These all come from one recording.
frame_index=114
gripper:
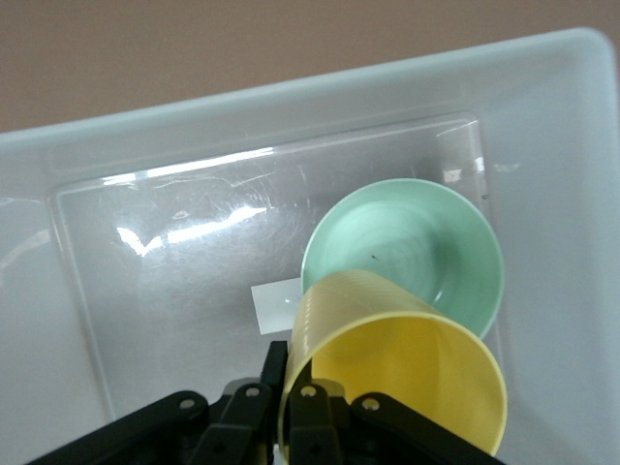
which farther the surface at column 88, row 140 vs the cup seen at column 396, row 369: the cup seen at column 396, row 369
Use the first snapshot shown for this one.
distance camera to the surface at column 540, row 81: 0.188 meters
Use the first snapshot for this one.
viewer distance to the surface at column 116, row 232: 0.261 meters
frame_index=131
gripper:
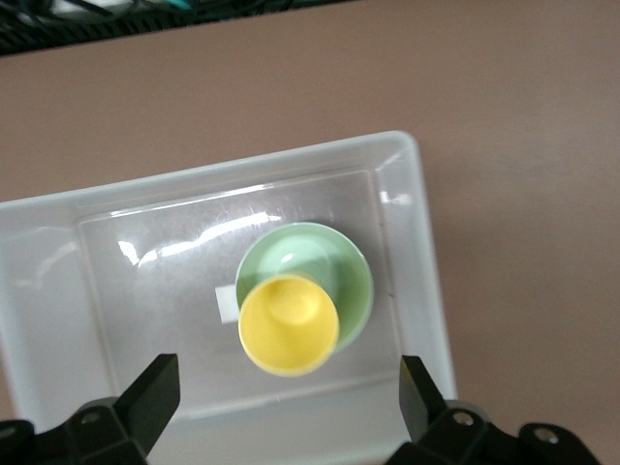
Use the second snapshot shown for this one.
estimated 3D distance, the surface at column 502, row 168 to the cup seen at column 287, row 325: 0.262 meters
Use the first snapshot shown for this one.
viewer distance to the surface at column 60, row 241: 0.258 meters
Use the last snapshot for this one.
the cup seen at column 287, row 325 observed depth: 0.353 meters
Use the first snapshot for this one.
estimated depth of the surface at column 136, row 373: 0.272 meters
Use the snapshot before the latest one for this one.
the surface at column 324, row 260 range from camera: 0.265 meters
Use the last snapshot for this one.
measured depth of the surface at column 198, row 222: 0.368 meters
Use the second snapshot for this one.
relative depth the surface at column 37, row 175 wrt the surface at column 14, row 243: 0.066 meters
